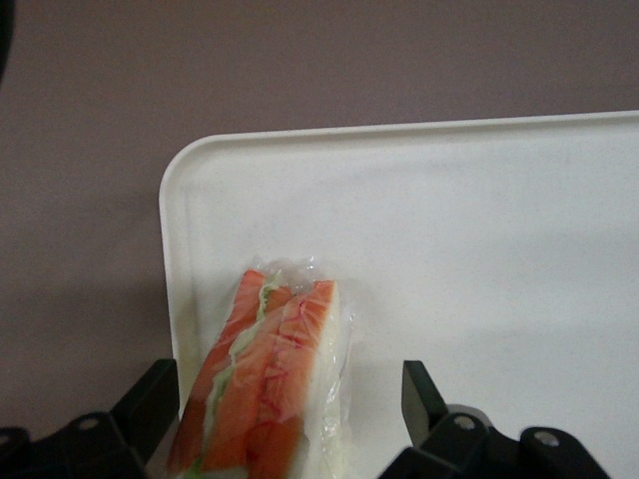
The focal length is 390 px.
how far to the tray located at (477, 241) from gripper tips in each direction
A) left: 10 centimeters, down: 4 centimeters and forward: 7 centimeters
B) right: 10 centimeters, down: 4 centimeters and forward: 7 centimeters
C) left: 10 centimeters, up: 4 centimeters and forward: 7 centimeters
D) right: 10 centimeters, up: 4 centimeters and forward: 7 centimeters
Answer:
D
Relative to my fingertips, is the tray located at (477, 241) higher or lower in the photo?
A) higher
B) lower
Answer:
A
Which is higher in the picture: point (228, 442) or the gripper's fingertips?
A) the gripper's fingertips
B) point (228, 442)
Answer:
A
